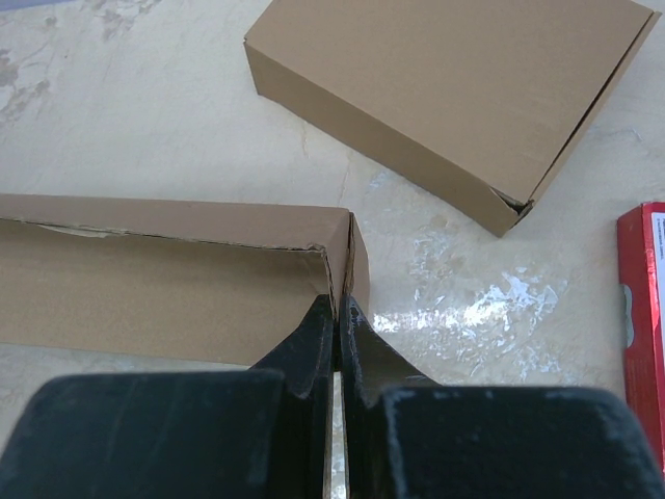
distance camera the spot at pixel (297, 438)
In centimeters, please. 5 cm.
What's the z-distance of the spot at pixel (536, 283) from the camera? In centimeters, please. 32 cm.
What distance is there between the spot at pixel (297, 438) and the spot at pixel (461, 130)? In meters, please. 0.28 m.
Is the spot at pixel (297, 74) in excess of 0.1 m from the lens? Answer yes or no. Yes.
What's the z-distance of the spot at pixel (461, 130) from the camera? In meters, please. 0.29 m.
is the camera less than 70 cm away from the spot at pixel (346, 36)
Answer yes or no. Yes.
